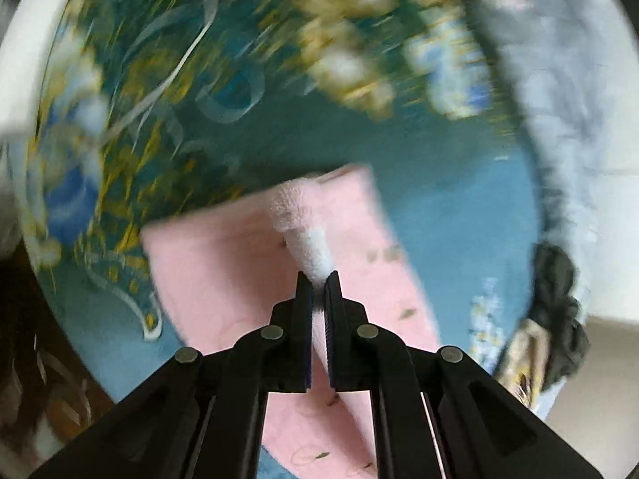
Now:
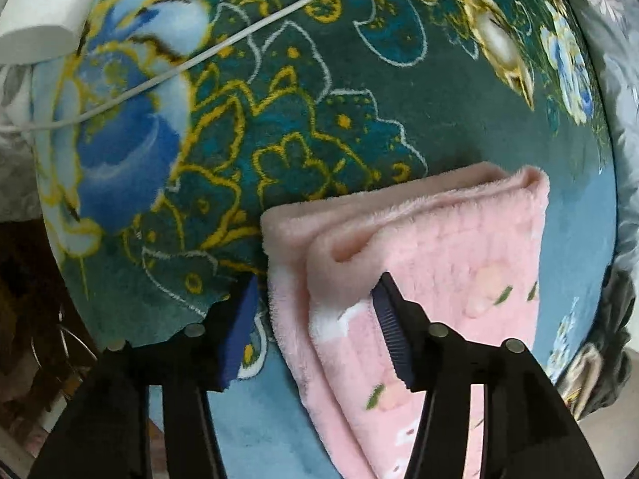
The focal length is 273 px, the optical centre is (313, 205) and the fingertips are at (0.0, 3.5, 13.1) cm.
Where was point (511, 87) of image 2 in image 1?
[350, 108]
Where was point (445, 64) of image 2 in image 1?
[273, 106]
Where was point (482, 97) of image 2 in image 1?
[314, 123]
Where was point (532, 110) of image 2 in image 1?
[382, 120]
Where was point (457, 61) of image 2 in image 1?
[284, 101]
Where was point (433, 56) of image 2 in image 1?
[261, 103]
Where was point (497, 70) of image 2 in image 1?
[333, 97]
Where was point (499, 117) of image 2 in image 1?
[337, 134]
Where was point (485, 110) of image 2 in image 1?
[318, 133]
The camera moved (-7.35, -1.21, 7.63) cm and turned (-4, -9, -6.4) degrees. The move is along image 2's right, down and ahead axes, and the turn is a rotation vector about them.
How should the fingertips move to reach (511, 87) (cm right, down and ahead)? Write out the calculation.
Same point in image 1: (350, 108)
Lens distortion: too large to triangulate
Estimated depth ≈ 17.1 cm
Right of the camera ≈ 16.9 cm
Down from the camera ≈ -10.0 cm
Offset = (right, down, depth) − fingertips = (16.9, -10.0, 17.1) − (0.0, 3.5, 13.1) = (16.9, -13.5, 4.0) cm
Between the fingers? no
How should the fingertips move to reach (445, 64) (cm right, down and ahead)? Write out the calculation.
Same point in image 1: (273, 106)
Lens distortion: too large to triangulate
Estimated depth ≈ 14.9 cm
Right of the camera ≈ 8.8 cm
Down from the camera ≈ -9.4 cm
Offset = (right, down, depth) − fingertips = (8.8, -9.4, 14.9) − (0.0, 3.5, 13.1) = (8.8, -12.9, 1.8) cm
Between the fingers? no
